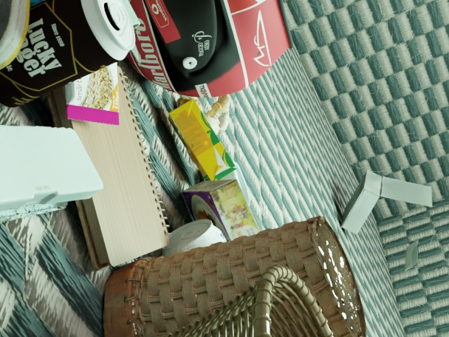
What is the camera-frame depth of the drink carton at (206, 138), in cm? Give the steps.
Edges: (220, 97), (220, 179)
True size across the view ≈ 11.6 cm
Apparent size = 179 - 97 = 82 px
Focal length ≈ 680 px
Depth = focal length · true size / apparent size = 680 · 11.6 / 82 = 96.2 cm
